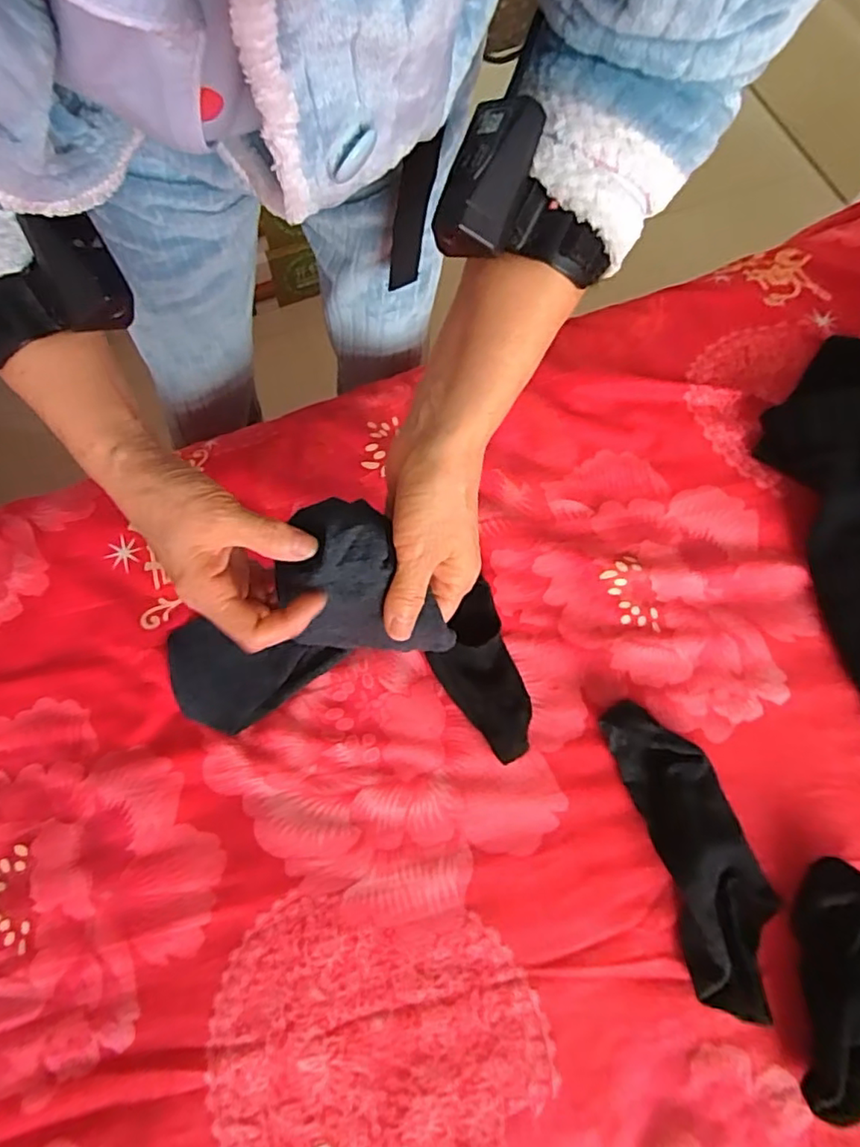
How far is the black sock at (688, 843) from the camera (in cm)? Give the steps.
Edge pixels: (637, 704), (754, 1023)
True size: about 24.2 cm
Apparent size = sqrt((754 - 637)^2 + (1023 - 704)^2) = 340 px
Focal length: about 600 px
Distance = focal length * true size / apparent size = 600 * 24.2 / 340 = 42.7 cm
